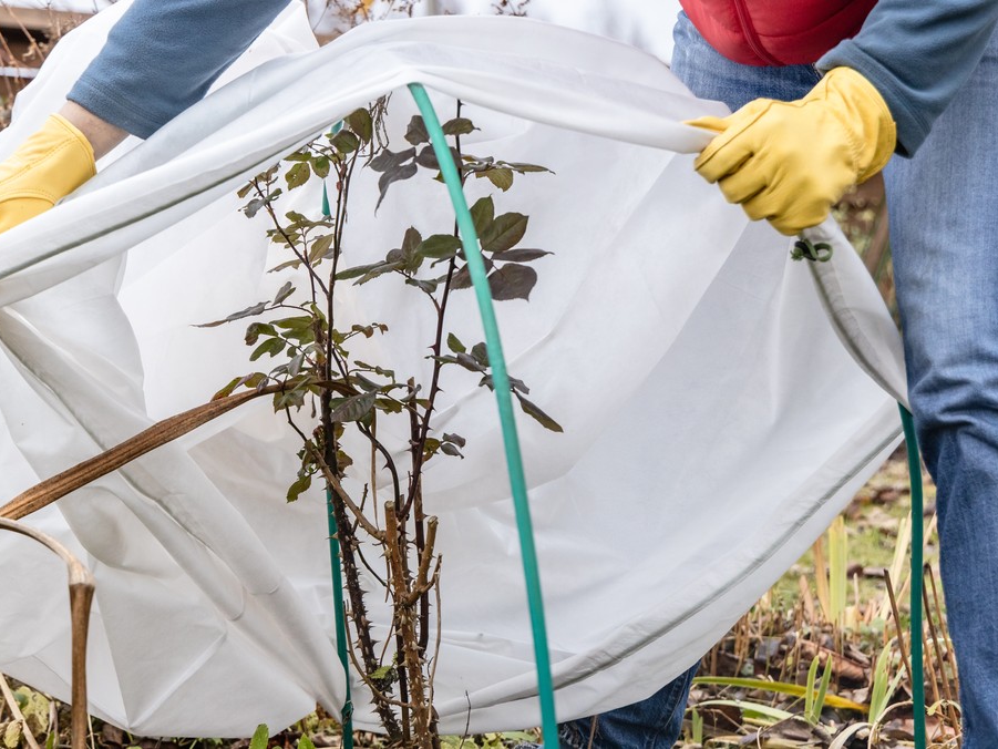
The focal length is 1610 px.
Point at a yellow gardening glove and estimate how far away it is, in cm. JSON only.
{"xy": [1, 207], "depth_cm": 136.2}
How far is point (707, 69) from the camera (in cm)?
165.2
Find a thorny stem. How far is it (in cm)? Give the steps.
Position in the image: (332, 461)
Edge pixels: (336, 165), (392, 740)
Size in pixels = √((392 - 336)² + (740 - 165)²) = 578 px
True size ≈ 53.8 cm
Distance = focal length · true size / size in pixels = 1610 · 53.8 / 578 = 149.9 cm
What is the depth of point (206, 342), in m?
1.577
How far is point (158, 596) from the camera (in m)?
1.500
